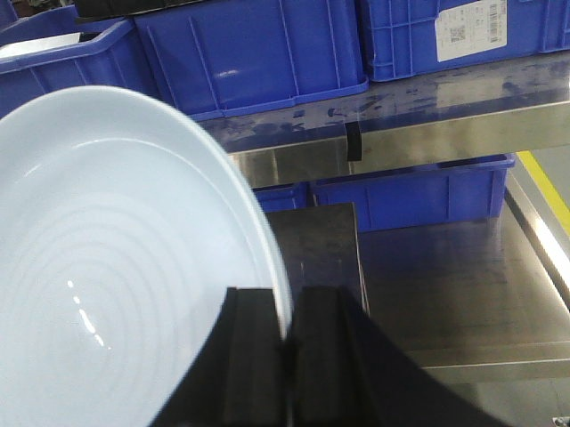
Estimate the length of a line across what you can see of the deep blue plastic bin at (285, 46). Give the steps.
Actual size ~ 31.0 cm
Endpoints: (153, 69), (357, 35)
Apparent size = sqrt((357 - 153)**2 + (69 - 35)**2) = 207 px
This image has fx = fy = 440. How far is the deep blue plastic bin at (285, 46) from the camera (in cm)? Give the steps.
Depth = focal length * actual size / apparent size = 440 * 31.0 / 207 = 65.9 cm
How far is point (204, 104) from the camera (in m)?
0.710
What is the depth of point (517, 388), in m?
1.222
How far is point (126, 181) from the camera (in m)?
0.160
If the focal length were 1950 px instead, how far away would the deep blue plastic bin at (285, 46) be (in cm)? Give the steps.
Depth = focal length * actual size / apparent size = 1950 * 31.0 / 207 = 292.0 cm
